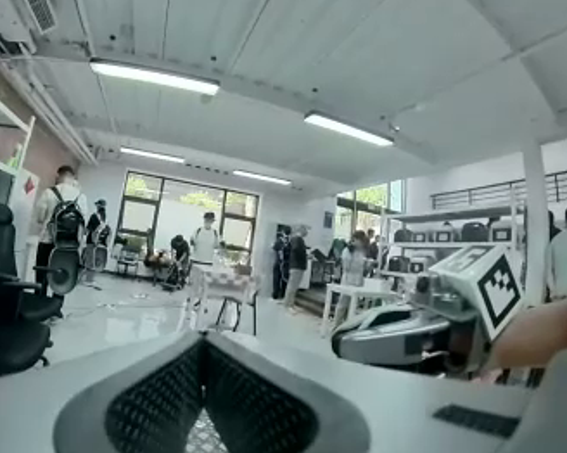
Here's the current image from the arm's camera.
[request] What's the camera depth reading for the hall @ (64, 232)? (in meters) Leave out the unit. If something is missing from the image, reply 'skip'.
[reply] 2.06
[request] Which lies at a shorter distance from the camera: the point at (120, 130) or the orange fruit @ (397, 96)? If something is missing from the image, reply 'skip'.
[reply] skip
